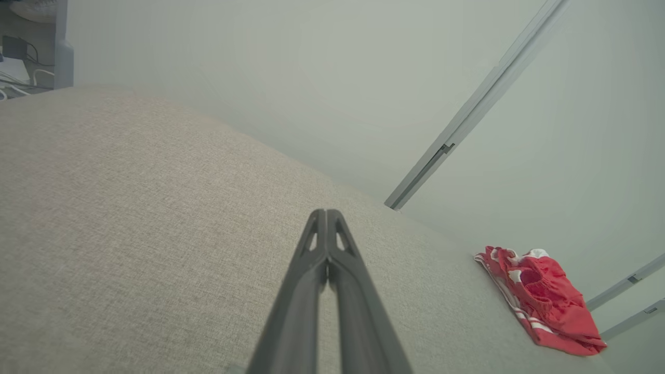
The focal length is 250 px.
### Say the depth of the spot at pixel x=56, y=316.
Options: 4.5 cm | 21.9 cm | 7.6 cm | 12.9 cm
12.9 cm

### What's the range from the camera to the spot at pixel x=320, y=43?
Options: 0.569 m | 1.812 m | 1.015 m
0.569 m

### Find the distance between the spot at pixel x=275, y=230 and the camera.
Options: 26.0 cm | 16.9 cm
26.0 cm

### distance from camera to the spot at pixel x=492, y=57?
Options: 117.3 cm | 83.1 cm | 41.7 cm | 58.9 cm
58.9 cm

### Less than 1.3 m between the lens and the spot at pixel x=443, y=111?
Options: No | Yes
Yes

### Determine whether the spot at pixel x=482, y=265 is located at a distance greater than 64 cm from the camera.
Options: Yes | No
No

